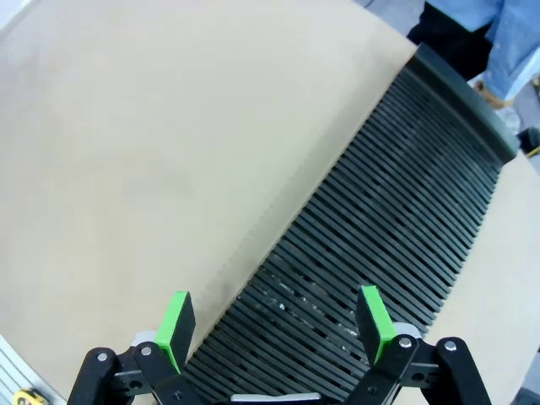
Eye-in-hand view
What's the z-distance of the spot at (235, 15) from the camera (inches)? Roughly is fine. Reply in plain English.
I'd estimate 12 inches.
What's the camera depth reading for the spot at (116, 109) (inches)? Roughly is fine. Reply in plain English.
It's 11 inches away.
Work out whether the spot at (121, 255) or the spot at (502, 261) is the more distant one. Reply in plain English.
I think the spot at (502, 261).
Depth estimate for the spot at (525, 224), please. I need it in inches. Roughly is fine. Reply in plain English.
Estimated at 13 inches.
